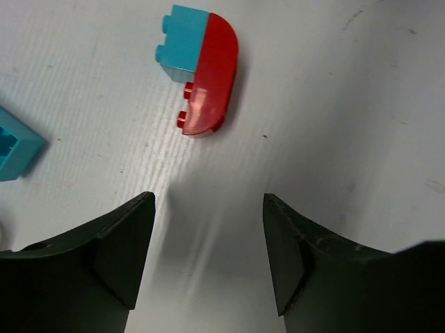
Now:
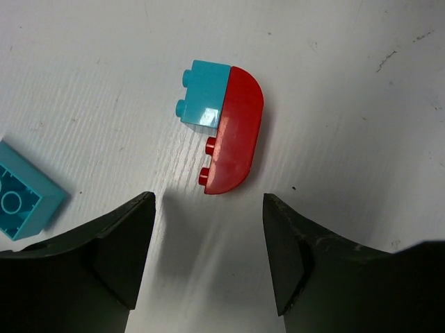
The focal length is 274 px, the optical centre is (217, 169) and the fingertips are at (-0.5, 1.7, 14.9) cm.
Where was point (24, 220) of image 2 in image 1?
[1, 163]
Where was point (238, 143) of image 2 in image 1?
[214, 88]
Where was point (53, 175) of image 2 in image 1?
[29, 122]
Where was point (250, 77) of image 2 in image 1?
[227, 24]
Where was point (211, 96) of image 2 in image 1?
[190, 41]
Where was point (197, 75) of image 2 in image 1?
[176, 21]
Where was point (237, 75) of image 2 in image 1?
[215, 21]
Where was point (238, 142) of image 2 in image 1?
[215, 86]
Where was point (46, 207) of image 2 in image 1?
[24, 152]
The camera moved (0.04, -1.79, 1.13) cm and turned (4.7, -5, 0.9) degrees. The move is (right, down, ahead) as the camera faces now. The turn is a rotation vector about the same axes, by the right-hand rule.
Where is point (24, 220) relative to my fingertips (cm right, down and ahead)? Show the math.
Match in image 1: (1, 163)
Lens distortion: small
Corrected for the turn = (1, 163) rotated by (-4.7, 5, -0.9) degrees = (37, 188)
Disparity in y = 188 − 220 = -32 px
Pixels from centre = 188 − 169 = 19 px
Depth = (focal length × move down − pixels from centre × move ahead) / disparity = (274 × (-1.79) − 19 × 1.13) / (-32) = (-490.46 − 21.47) / (-32) = -511.93 / (-32) = 16.0 cm
Right of the camera = (x − centre x) × depth / focal length = (24 − 217) × 16.0 / 274 = -11.3 cm
Down from the camera = (y − centre y) × depth / focal length = (220 − 169) × 16.0 / 274 = 3.0 cm
From the fingertips = (right, down, depth) − fingertips = (-11.3, 3.0, 16.0) − (-0.5, 1.7, 14.9) = (-10.8, 1.3, 1.1) cm
Is that point where the fingertips would close? no
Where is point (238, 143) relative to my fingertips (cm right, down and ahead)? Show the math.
Match in image 1: (214, 88)
Lens distortion: small
Corrected for the turn = (214, 88) rotated by (-4.7, 5, -0.9) degrees = (237, 112)
Disparity in y = 112 − 143 = -31 px
Pixels from centre = 112 − 169 = -57 px
Depth = (focal length × move down − pixels from centre × move ahead) / disparity = (274 × (-1.79) − (-57) × 1.13) / (-31) = (-490.46 − (-64.41)) / (-31) = -426.05 / (-31) = 13.7 cm
Right of the camera = (x − centre x) × depth / focal length = (238 − 217) × 13.7 / 274 = 1.1 cm
Down from the camera = (y − centre y) × depth / focal length = (143 − 169) × 13.7 / 274 = -1.3 cm
From the fingertips = (right, down, depth) − fingertips = (1.1, -1.3, 13.7) − (-0.5, 1.7, 14.9) = (1.6, -3.0, -1.2) cm
Is that point where the fingertips would close? no
